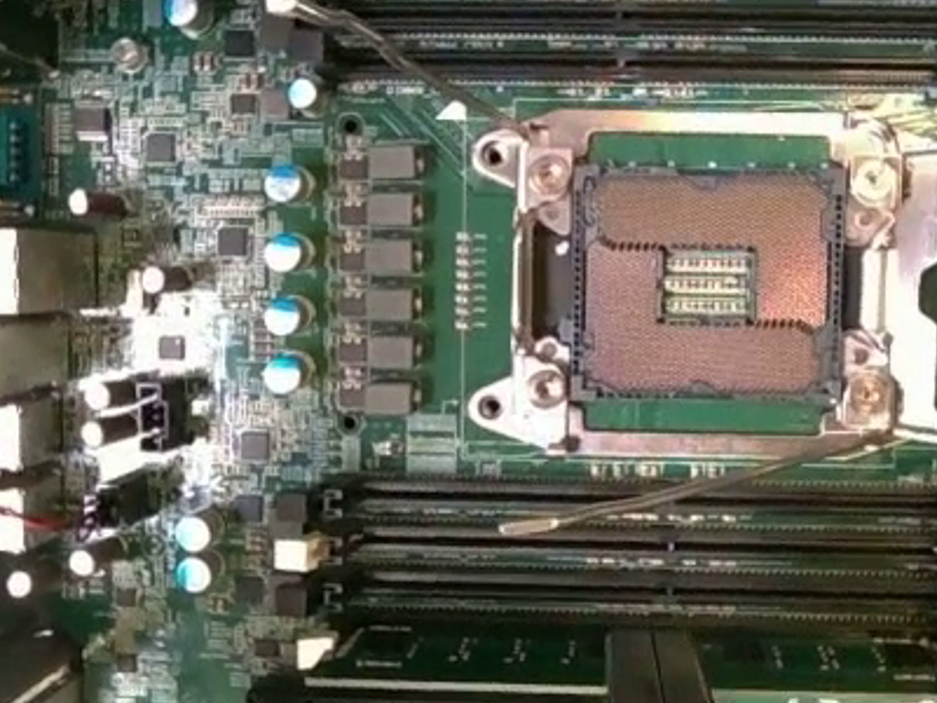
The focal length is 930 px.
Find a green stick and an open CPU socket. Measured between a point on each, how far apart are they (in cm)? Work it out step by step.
Green stick: pixel (422, 657), depth ≈ 19.1 cm
Open CPU socket: pixel (710, 282), depth ≈ 20.4 cm
Gap in the image plane ≈ 10.0 cm
Depth gap = 20.4 - 19.1 = 1.3 cm
Straight-line distance = √(gap in the image plane² + depth gap²) = √(10.0² + 1.3²) = 10.1 cm
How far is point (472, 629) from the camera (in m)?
0.20
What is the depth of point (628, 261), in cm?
20.3
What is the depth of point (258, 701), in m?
0.20
